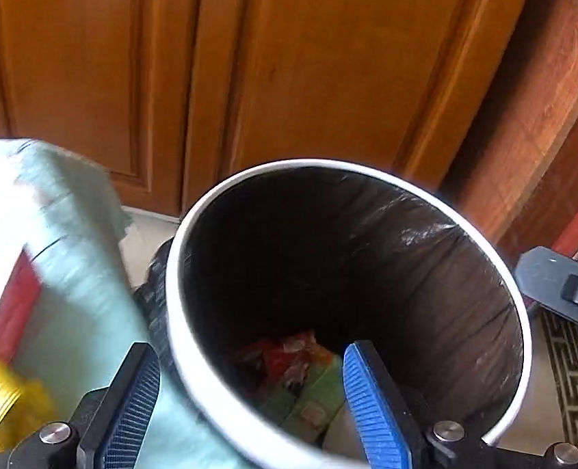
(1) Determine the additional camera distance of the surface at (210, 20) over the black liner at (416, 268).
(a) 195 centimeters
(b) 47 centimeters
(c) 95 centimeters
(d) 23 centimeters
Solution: d
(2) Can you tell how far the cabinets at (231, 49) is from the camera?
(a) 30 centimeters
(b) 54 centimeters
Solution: b
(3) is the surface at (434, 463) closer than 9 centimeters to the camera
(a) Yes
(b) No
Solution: a
